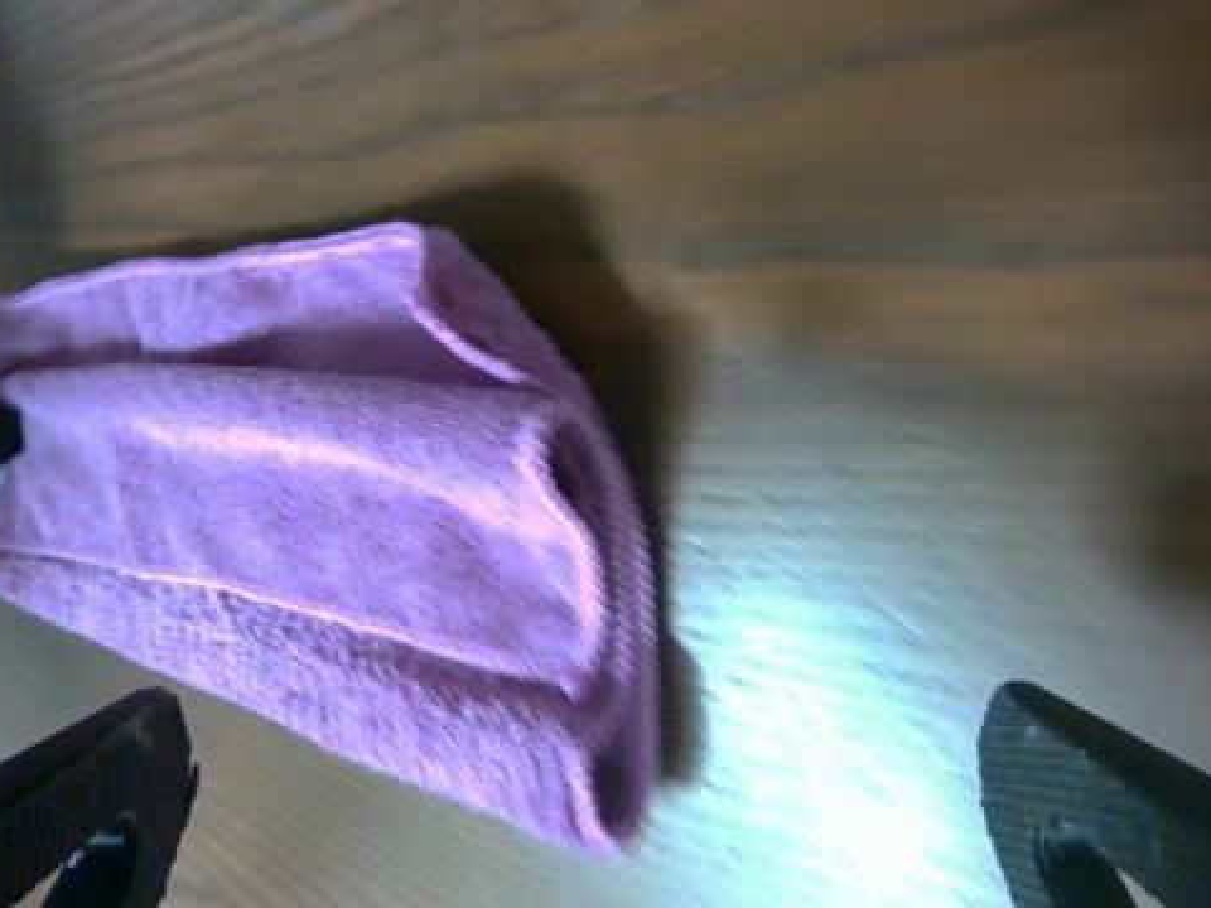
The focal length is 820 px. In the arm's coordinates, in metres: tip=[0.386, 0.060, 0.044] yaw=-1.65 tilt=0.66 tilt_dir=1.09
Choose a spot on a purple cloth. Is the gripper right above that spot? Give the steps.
Purple cloth: pixel (314, 508)
Spot straight below the gripper: (762, 610)
Gap right in the picture ≈ -0.105 m
Gap up in the picture ≈ 0.004 m
Picture right, in the arm's axes = (cos(yaw), sin(yaw)) = (cos(-1.65), sin(-1.65)) = (-0.079, -0.997)
Picture up, in the arm's axes = (-sin(yaw), cos(yaw)) = (0.997, -0.079)
Move = gap right × picture right + gap up × picture up = -0.105 × (-0.079, -0.997) + 0.004 × (0.997, -0.079) = (0.012, 0.104) m
New position = tip + move = (0.386, 0.060) + (0.012, 0.104) = (0.398, 0.164) m
Length of the move = √(0.012² + 0.104²) = 0.105 m
Lined up (within 0.02 m)? 0.105 ≥ 0.02, so no
